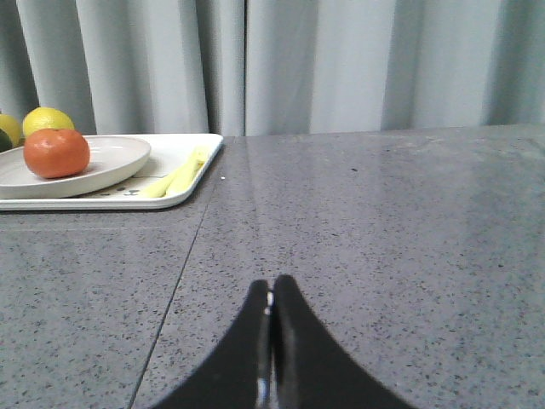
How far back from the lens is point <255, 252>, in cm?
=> The depth is 34.8 centimetres.
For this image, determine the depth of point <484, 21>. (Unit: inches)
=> It's roughly 25.9 inches from the lens.
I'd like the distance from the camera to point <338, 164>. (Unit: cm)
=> Close to 55.5 centimetres.
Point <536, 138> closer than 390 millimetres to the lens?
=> No
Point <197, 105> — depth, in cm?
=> 69.6 centimetres from the camera.
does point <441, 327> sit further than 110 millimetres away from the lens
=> Yes
